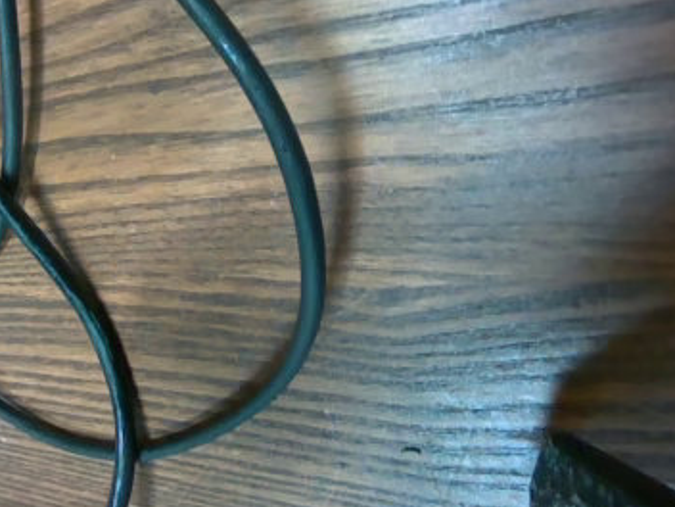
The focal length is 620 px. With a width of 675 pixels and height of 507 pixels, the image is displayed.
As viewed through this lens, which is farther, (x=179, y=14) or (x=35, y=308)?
(x=35, y=308)

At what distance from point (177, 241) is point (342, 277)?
3.5cm

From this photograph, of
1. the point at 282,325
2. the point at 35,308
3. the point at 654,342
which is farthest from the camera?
the point at 35,308

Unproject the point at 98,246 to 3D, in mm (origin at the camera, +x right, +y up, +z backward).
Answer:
(-53, 1, -132)

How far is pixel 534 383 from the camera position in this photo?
0.347 ft

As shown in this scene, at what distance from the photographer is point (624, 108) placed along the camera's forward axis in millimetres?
88

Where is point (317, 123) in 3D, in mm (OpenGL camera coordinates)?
(-4, 22, -104)

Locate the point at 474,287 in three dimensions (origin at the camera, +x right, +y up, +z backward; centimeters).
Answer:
(2.1, -0.5, -10.4)

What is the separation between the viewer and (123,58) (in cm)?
11.3

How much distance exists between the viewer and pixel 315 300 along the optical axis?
111mm

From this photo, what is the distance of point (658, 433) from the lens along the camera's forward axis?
0.10 m

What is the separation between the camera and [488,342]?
0.11m

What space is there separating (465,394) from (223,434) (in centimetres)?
5.5

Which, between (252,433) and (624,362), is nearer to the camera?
(624,362)

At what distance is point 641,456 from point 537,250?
0.117ft

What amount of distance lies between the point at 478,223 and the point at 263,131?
3.9 cm

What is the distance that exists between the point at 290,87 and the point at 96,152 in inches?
1.85

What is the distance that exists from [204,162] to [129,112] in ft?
0.06

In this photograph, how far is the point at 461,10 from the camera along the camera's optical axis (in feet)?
0.30

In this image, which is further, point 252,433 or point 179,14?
point 252,433

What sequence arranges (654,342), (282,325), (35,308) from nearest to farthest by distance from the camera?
(654,342), (282,325), (35,308)

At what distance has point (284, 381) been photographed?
12.1 cm

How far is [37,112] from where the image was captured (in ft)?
0.41
